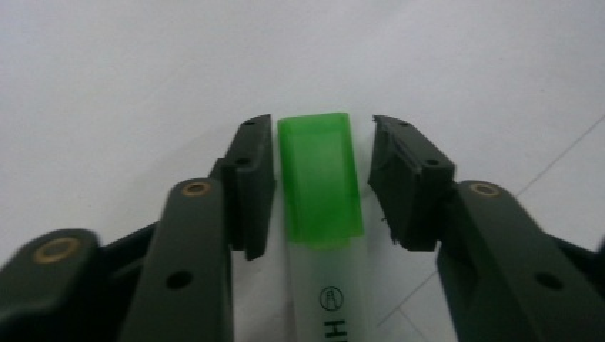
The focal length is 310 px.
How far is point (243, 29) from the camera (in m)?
0.113
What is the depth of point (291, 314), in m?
0.103
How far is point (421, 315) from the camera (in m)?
0.104
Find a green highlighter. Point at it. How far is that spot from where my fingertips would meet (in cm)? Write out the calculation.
Where the fingertips would meet: at (316, 157), depth ≈ 10.8 cm
Green highlighter: at (324, 223), depth ≈ 9.3 cm
Forward = object depth − fingertip depth = 9.3 − 10.8 = -1.5 cm
Right of the fingertips ≈ 0.2 cm
Down from the fingertips ≈ 2.0 cm
Total distance = √(forward² + right² + down²) = √((-1.5)² + 0.2² + 2.0²) = 2.5 cm
